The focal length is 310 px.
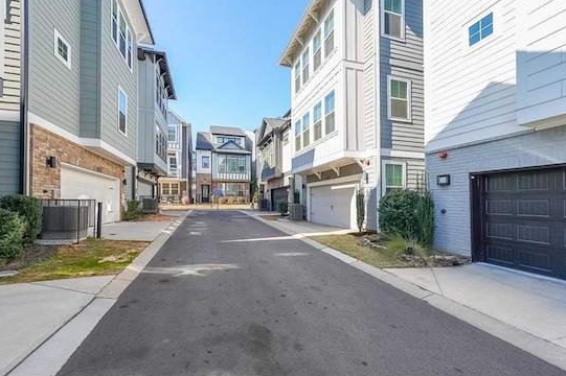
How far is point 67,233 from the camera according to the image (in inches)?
303

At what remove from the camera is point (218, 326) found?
3.58m

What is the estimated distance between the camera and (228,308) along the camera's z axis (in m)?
4.14

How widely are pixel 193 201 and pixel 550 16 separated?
3917 cm

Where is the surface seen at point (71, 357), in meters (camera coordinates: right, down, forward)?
(-1.97, 1.58, 2.85)

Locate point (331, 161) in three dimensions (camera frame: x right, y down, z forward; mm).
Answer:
(1887, -1033, 12302)

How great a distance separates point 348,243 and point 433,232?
227cm

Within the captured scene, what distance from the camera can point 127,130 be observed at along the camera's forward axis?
13823 millimetres

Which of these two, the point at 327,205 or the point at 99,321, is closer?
the point at 99,321

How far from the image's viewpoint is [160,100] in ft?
68.0

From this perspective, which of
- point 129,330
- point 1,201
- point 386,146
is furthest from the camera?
point 386,146

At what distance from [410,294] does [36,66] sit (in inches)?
380

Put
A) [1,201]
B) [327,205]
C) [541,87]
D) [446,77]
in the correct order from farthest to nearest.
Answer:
[327,205]
[446,77]
[1,201]
[541,87]

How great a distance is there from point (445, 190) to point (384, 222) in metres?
1.74

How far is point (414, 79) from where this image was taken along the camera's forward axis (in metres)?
11.5

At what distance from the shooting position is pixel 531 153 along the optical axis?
5.78 metres

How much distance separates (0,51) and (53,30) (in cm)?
357

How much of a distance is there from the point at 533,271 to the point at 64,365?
24.2 feet

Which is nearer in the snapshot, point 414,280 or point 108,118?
point 414,280

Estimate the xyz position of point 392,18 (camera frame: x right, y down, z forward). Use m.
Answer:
(3.88, -6.00, 11.24)

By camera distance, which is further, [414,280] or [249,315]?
[414,280]

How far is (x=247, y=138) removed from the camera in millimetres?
44222

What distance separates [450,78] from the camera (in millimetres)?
7907
